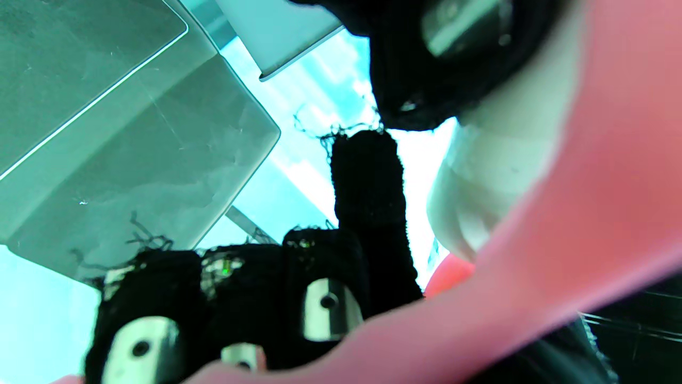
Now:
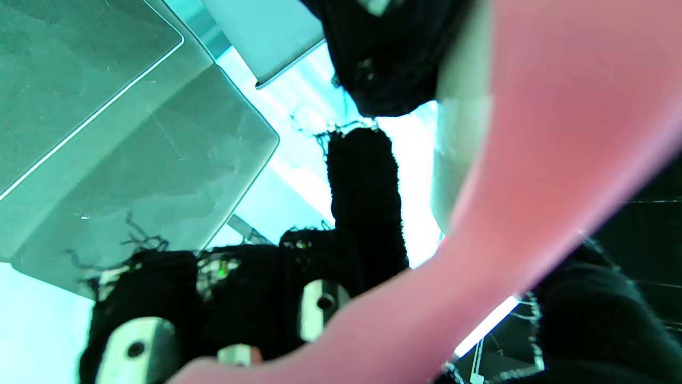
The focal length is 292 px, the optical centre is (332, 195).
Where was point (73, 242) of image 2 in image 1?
[71, 227]
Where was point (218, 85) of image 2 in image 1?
[221, 76]
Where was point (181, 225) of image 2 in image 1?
[180, 214]
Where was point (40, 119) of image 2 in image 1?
[41, 102]
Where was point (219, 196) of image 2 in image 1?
[218, 187]
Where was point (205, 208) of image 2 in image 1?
[204, 199]
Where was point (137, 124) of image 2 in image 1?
[138, 111]
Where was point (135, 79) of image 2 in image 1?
[138, 65]
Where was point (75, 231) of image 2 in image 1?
[73, 216]
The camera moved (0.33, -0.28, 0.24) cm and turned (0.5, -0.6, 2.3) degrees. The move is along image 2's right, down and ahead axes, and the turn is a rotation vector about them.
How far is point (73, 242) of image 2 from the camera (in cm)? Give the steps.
In image 1: (71, 227)
Lens distortion: small
With the camera's turn undone = (71, 227) rotated by (-0.5, 0.6, -2.3) degrees = (78, 240)
Parallax in x = 78 - 73 = 5 px, too small to triangulate
Depth by eye ≈ 34.3 cm
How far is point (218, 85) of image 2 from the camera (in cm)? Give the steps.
In image 1: (221, 76)
Lens distortion: small
With the camera's turn undone = (221, 76) rotated by (-0.5, 0.6, -2.3) degrees = (220, 84)
Parallax in x = 220 - 218 = 2 px, too small to triangulate
Depth by eye ≈ 47.3 cm
